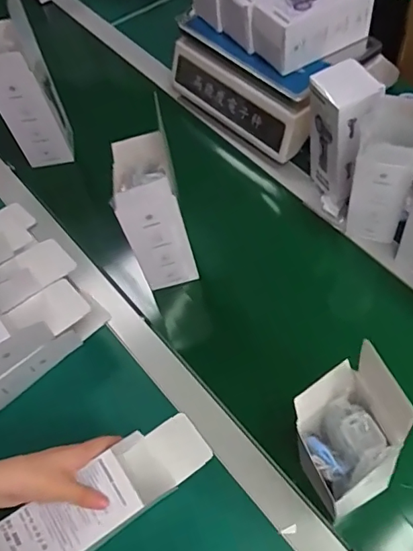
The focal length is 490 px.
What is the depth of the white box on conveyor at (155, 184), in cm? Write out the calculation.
Edge pixels: (155, 101), (197, 281)
Real size ≈ 23.7 cm
Size in the image = √((197 − 155)² + (281 − 101)²) = 185 px
Depth = focal length × real size / size in the image = 490 × 23.7 / 185 = 62.8 cm
